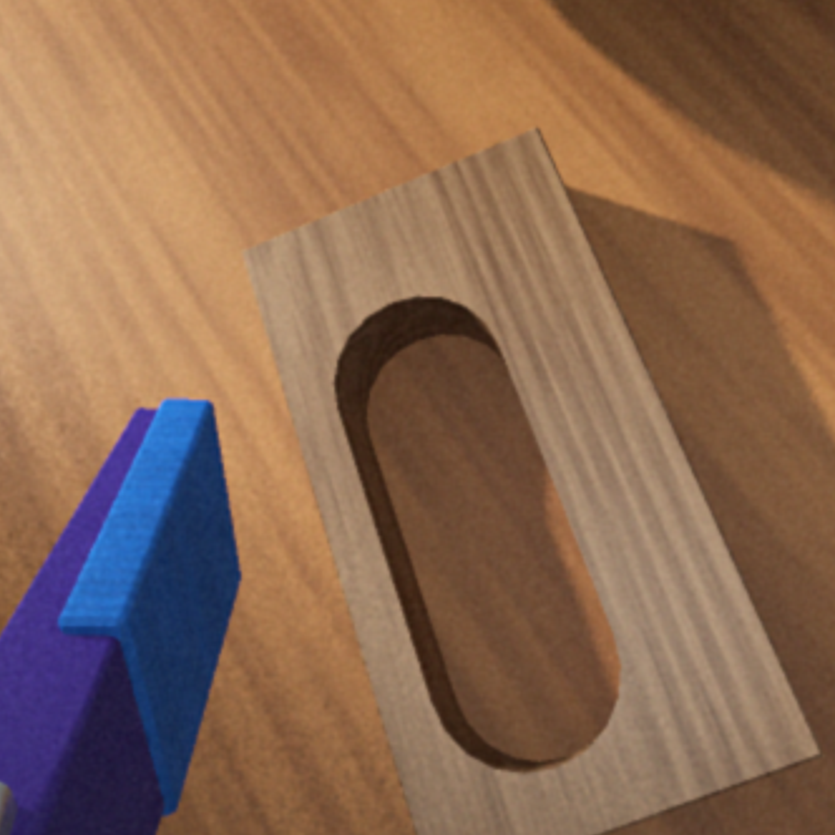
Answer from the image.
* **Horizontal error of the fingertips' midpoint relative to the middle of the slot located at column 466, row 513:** 0.7 inches
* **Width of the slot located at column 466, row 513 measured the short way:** 1.1 inches
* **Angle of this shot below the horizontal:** 70°
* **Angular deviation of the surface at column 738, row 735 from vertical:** 90°
